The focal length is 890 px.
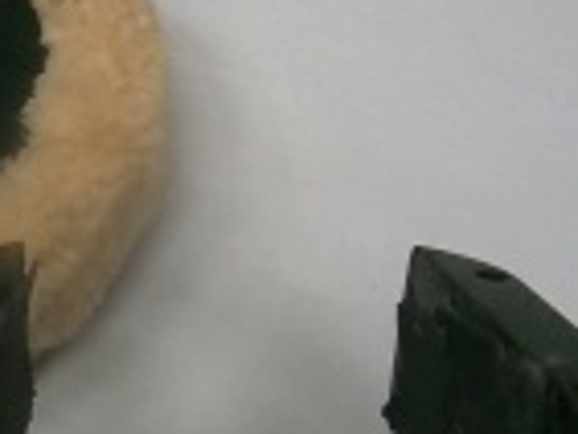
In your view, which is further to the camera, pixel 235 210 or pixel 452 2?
pixel 452 2

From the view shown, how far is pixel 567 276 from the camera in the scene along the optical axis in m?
0.169

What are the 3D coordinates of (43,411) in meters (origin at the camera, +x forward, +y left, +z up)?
(0.146, 0.042, -0.033)

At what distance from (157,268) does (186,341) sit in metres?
0.016

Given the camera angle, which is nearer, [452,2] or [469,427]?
[469,427]

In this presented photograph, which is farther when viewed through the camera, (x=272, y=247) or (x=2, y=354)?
(x=272, y=247)

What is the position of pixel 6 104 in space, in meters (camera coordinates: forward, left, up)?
(0.150, 0.049, 0.020)

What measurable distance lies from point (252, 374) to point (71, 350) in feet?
0.105

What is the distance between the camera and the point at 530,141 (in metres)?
0.187

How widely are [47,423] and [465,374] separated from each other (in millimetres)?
82

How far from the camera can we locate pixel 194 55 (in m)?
0.197

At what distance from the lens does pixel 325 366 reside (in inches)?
6.10

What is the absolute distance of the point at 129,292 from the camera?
16.1cm

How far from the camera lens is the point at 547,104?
19.3 centimetres

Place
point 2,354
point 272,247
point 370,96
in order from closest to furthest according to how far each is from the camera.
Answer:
point 2,354, point 272,247, point 370,96

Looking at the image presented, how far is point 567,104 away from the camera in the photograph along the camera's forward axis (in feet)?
0.634

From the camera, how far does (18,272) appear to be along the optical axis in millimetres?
93

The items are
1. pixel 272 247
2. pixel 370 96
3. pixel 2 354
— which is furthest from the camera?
pixel 370 96

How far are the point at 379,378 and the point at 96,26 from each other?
8.0 centimetres

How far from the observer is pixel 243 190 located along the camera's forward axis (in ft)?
0.577

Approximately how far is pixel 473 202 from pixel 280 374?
5.2 centimetres

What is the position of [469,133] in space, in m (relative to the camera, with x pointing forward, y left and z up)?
(0.188, -0.034, 0.016)

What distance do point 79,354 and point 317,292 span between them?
4.4 centimetres
